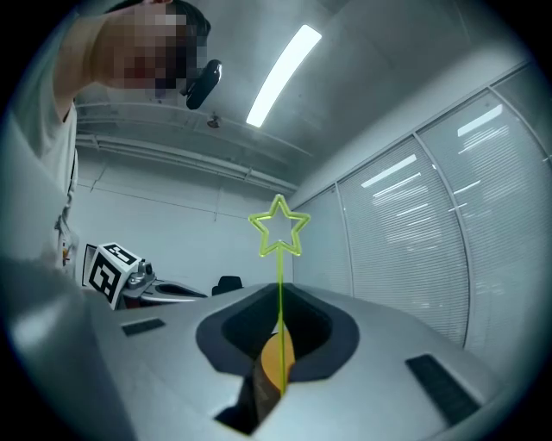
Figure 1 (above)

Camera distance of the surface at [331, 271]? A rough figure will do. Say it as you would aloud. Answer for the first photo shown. five feet
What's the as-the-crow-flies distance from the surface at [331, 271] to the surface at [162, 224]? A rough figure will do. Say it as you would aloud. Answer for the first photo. eight feet
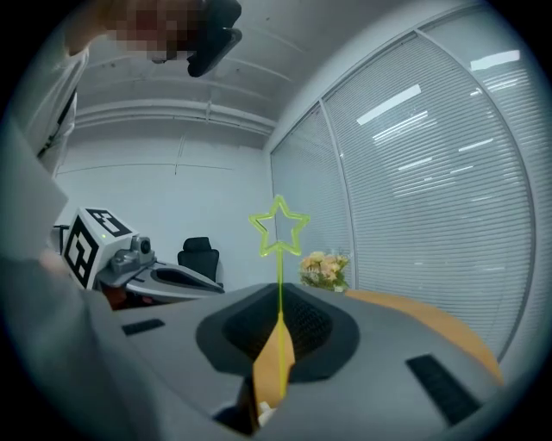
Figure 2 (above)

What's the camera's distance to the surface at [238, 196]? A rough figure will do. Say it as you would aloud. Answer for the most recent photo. six feet
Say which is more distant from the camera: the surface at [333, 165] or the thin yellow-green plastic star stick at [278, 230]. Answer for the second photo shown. the thin yellow-green plastic star stick at [278, 230]
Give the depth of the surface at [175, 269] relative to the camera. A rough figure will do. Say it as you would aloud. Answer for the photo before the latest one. five feet
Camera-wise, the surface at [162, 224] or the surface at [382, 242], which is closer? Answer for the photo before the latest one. the surface at [382, 242]
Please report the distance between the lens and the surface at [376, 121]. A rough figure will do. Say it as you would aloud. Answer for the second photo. two feet
